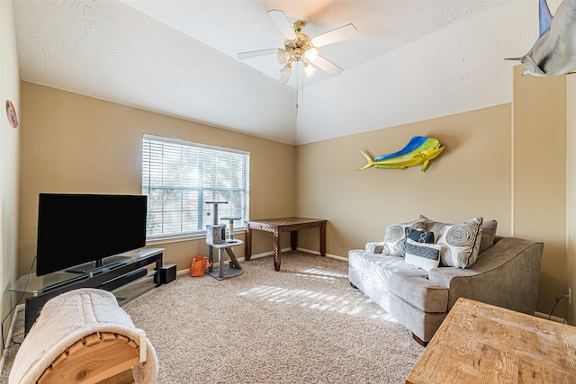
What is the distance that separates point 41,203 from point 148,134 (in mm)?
1629

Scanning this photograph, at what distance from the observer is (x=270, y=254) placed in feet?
15.7

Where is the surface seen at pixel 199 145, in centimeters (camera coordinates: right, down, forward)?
(-141, -74, 389)

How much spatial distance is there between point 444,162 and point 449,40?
4.90 ft

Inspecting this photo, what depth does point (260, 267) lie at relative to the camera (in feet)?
13.1

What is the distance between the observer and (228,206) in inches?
172

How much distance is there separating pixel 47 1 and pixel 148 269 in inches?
115

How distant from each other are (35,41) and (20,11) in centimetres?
28

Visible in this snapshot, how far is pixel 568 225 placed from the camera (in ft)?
7.29

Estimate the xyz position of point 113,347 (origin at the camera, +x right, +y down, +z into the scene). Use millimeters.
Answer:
(-818, 731, 1149)

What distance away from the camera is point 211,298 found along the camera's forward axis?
9.25 feet

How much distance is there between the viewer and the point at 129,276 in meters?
2.71

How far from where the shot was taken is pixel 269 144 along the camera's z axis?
4.92m

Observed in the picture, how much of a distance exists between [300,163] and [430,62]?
299 cm

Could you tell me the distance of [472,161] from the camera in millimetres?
3100

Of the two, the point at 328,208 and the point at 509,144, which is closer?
the point at 509,144

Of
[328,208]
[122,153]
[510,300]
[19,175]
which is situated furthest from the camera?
[328,208]

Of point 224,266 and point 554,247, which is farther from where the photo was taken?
point 224,266

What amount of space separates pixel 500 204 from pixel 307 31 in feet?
9.80

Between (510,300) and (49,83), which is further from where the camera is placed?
(49,83)

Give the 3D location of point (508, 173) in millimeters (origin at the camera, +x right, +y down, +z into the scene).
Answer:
(2567, -220, 2855)

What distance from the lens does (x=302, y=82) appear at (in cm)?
382

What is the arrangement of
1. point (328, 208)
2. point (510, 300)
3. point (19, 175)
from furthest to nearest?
point (328, 208) → point (19, 175) → point (510, 300)
